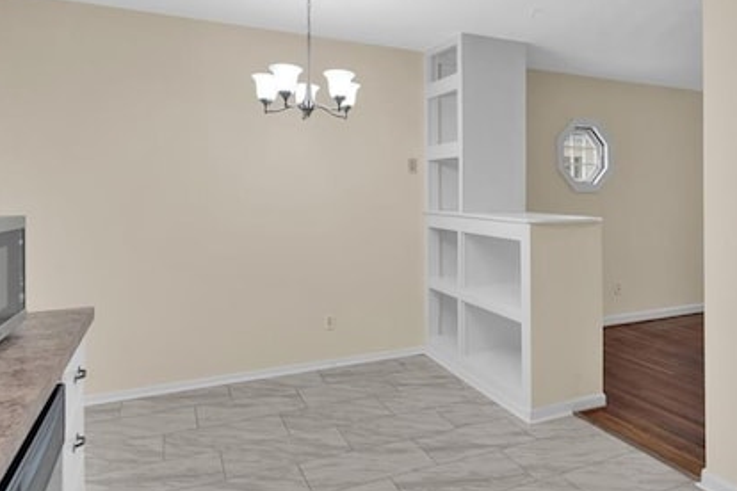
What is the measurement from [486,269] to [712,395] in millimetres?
1950

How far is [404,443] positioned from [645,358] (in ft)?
8.06

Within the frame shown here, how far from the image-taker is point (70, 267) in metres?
3.68

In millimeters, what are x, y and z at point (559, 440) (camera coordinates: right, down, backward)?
(1078, 1079, -3001)

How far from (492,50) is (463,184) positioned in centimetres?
109

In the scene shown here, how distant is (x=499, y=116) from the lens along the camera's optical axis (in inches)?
161

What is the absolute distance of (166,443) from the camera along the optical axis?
3179 mm

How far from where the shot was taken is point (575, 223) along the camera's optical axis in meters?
3.30

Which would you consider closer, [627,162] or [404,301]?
[404,301]

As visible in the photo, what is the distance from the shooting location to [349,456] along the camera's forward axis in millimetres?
2939

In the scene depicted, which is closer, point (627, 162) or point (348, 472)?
point (348, 472)

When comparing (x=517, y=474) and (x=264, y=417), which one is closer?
(x=517, y=474)

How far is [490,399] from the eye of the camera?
362cm

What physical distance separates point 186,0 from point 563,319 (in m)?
3.12

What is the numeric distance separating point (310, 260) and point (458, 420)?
1.65 m

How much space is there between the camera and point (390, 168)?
440 centimetres

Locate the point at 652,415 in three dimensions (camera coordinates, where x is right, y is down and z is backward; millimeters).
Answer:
(1770, 1050, -3267)

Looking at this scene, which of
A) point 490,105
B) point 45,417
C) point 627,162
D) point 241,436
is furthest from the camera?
point 627,162

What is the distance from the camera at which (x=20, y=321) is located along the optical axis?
174cm

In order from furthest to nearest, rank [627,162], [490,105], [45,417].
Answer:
1. [627,162]
2. [490,105]
3. [45,417]

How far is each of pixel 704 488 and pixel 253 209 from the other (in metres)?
3.19

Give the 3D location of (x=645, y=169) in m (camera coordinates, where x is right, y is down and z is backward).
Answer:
(3.02, -0.82, -5.51)

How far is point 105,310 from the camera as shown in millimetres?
3774
